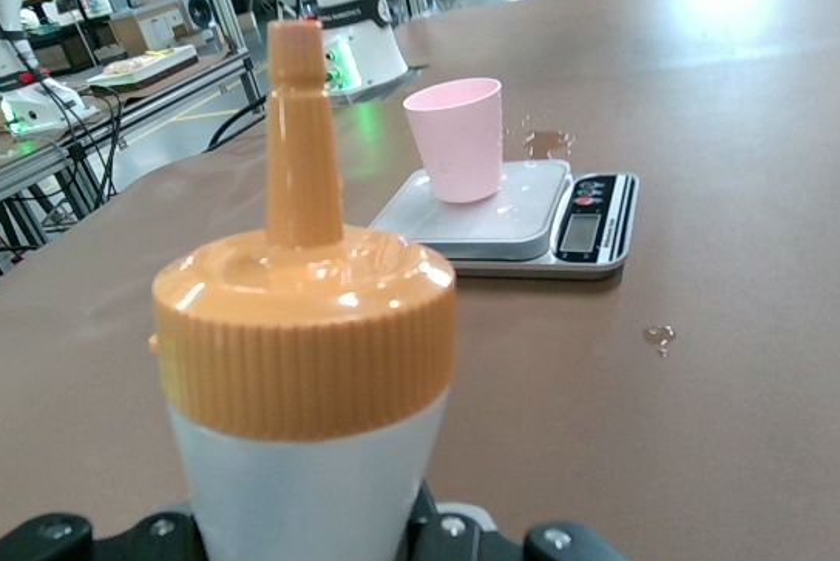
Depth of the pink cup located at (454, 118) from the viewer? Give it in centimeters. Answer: 43.5 centimeters.
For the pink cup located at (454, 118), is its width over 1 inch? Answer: Yes.
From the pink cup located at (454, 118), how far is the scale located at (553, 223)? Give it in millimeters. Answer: 109 millimeters.
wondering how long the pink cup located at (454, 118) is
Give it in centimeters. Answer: 10.2 centimeters.
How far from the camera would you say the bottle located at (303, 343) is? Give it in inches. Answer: 3.0 inches.
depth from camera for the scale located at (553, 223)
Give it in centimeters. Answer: 45.1 centimeters.
